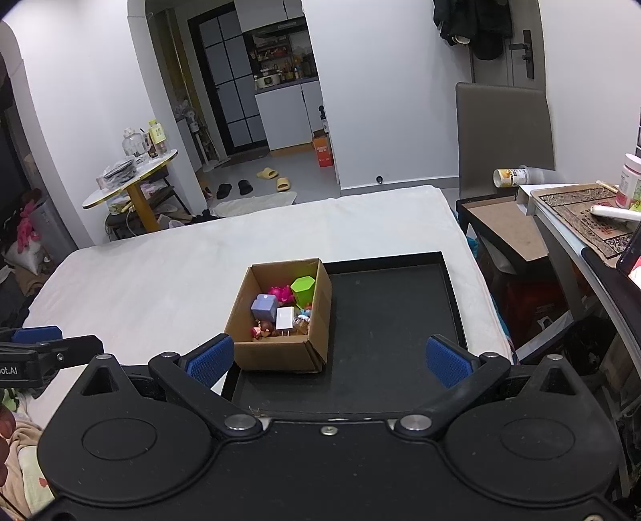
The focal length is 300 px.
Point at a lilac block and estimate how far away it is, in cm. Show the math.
Location: (265, 304)
Opposite edges: (262, 319), (267, 294)
Size in pixels = √((267 − 262)² + (319 − 294)²) = 25 px
True size ≈ 4.8 cm
Distance = focal length × true size / size in pixels = 300 × 4.8 / 25 = 57.6 cm
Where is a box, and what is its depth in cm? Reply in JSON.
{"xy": [297, 353], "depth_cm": 41.6}
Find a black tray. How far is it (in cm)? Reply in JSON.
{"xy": [388, 303], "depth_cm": 54.9}
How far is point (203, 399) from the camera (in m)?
0.063
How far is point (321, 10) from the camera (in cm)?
113.1
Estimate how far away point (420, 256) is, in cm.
58.5
